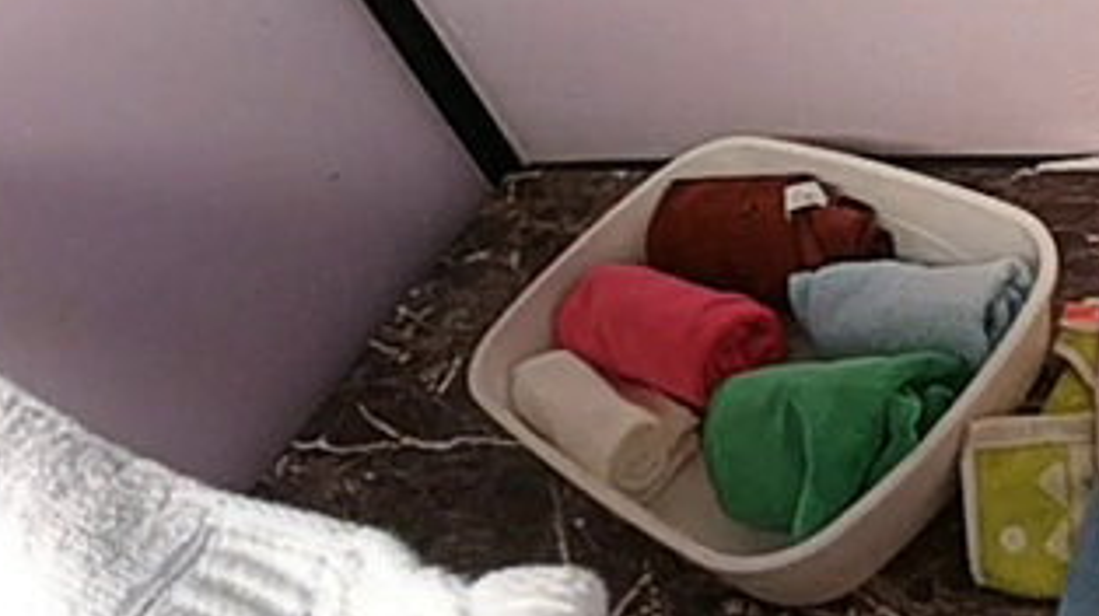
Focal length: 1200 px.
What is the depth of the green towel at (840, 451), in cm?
62.0
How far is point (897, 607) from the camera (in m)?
0.59
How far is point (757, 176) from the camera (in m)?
0.82
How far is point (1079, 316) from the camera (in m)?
0.62
